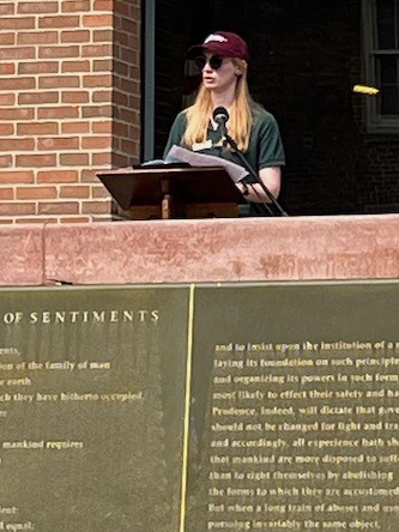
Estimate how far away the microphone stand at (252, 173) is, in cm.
855.1
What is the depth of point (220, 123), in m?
8.984
